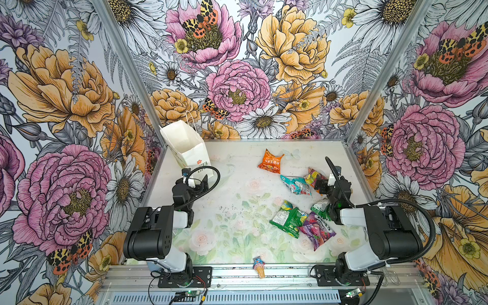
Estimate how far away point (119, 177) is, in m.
0.840
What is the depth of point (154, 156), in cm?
115.5
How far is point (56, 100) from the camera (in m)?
0.564
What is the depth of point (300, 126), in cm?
120.5
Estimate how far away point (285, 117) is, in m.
1.147
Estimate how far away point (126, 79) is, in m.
0.893
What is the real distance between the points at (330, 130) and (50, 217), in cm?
132.4
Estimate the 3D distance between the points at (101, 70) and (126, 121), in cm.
22.6
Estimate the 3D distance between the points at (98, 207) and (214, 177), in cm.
50.8
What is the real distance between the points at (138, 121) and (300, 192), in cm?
89.7
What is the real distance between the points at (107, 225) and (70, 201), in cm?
20.4
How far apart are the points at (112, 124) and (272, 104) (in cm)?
76.3
